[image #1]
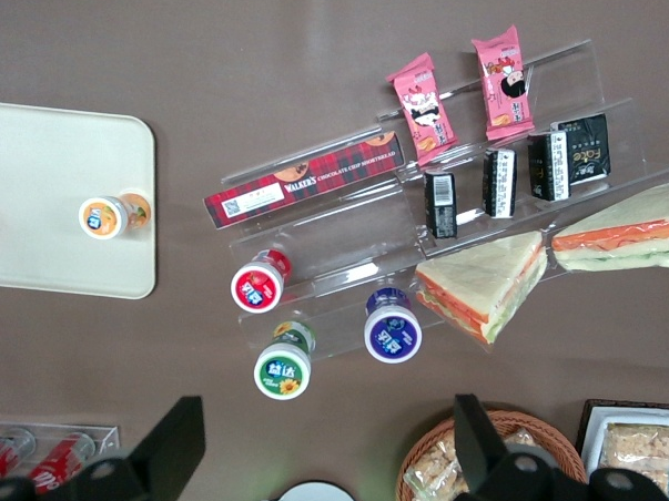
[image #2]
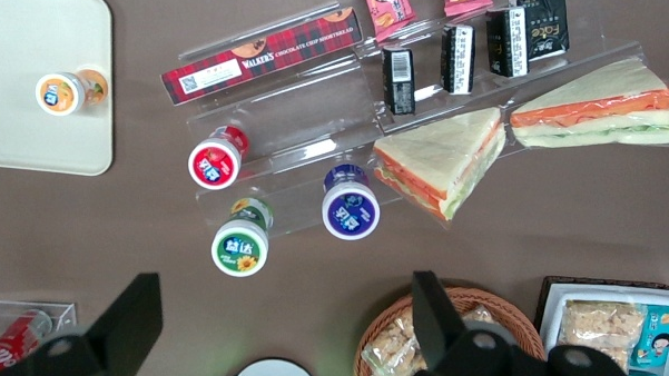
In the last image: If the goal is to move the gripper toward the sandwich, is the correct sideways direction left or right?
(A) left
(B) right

(B) right

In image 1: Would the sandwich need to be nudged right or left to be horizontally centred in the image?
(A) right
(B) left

(B) left

